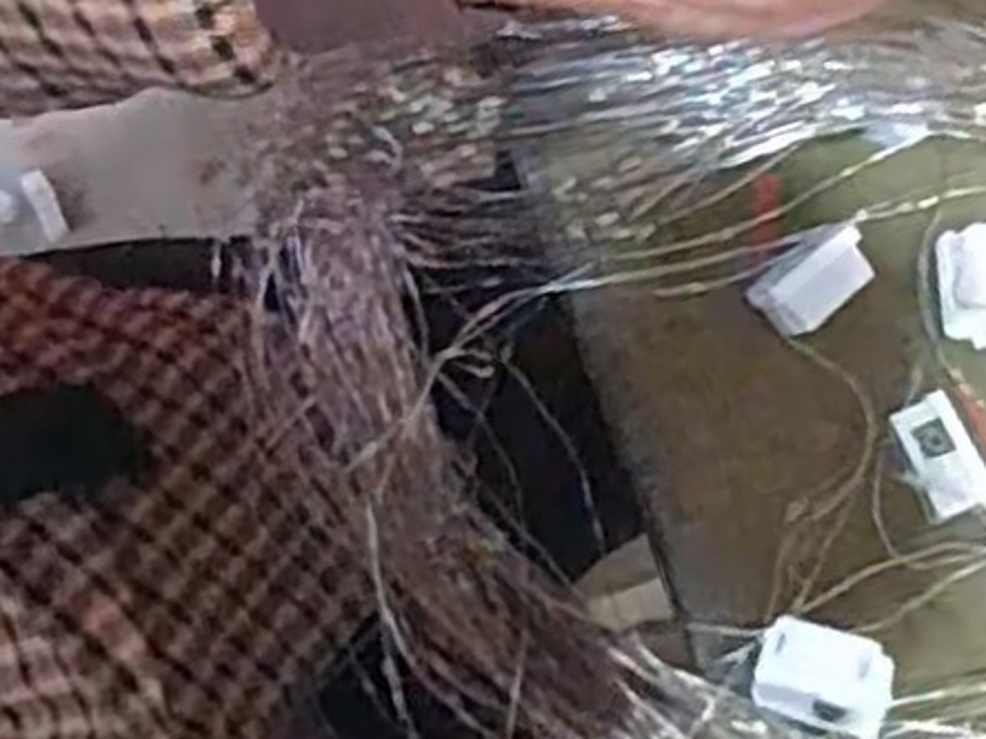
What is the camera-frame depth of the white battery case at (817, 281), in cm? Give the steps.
Opposite edges: (761, 316), (860, 231)
True span across the view ≈ 2.9 cm
Apparent span = √((860 - 761)² + (316 - 231)²) = 130 px
Focal length ≈ 1500 px
Distance from the camera = focal length · true span / apparent span = 1500 · 2.9 / 130 = 33.5 cm
